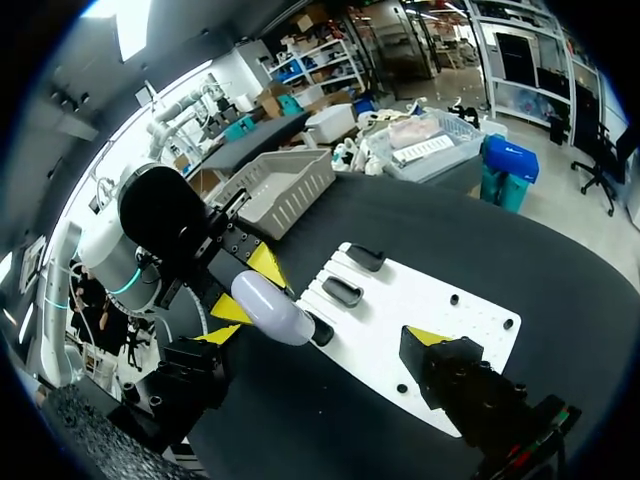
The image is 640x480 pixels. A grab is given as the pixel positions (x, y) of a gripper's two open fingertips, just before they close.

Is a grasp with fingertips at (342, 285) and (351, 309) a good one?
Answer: No

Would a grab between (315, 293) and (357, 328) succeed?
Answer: No

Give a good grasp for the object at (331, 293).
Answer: [[336, 310], [356, 282]]

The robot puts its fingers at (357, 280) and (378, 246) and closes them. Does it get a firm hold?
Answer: Yes

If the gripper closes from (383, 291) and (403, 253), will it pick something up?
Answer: No

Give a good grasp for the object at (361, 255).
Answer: [[359, 275], [375, 250]]

